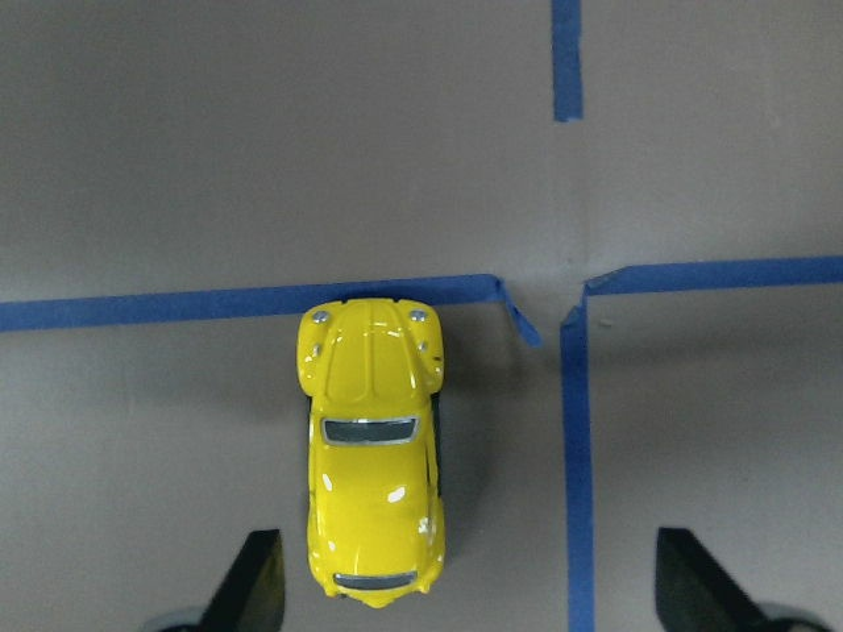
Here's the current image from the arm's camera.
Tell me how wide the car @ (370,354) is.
0.043 metres.

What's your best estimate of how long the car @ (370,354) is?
0.107 metres.

